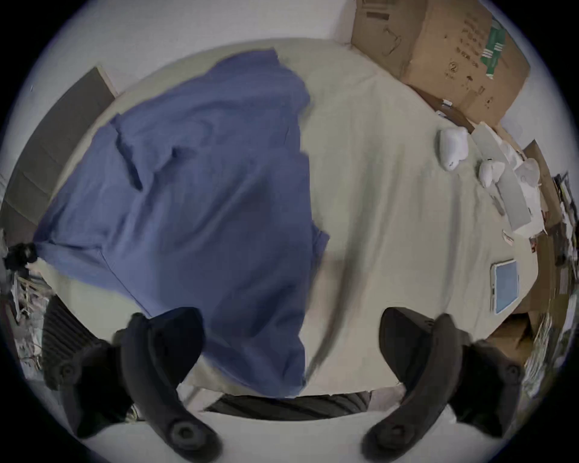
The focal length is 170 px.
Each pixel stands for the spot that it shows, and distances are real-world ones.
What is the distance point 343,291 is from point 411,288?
62 mm

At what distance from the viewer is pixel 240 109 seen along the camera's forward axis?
234 mm

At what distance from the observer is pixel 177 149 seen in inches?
8.46

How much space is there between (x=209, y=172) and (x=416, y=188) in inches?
9.89

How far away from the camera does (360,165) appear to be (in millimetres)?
150

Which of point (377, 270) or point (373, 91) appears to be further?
point (373, 91)

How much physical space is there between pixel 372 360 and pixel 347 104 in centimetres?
31.9

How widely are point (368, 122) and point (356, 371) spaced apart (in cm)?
29.5

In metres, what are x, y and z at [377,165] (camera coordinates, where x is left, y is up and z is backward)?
(-0.090, 0.067, -0.151)

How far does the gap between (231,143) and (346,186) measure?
0.179 metres

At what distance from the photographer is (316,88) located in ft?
0.673

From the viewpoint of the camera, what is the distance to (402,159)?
0.516ft

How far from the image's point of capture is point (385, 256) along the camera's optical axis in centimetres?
13.0

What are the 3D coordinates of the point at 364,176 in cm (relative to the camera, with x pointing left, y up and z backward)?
(-7.0, 5.2, -14.5)

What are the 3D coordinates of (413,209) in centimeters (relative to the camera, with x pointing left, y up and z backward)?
(-11.8, 2.2, -13.5)

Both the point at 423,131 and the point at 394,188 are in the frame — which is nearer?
the point at 394,188

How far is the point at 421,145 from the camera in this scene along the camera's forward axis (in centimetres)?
17.1

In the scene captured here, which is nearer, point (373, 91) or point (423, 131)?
point (423, 131)

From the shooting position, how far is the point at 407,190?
0.142 m

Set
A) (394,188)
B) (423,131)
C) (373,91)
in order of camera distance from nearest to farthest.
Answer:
(394,188) → (423,131) → (373,91)

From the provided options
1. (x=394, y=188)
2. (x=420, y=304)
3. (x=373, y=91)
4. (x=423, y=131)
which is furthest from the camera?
(x=373, y=91)

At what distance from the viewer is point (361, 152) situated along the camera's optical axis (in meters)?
0.156

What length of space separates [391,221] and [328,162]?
0.078 metres
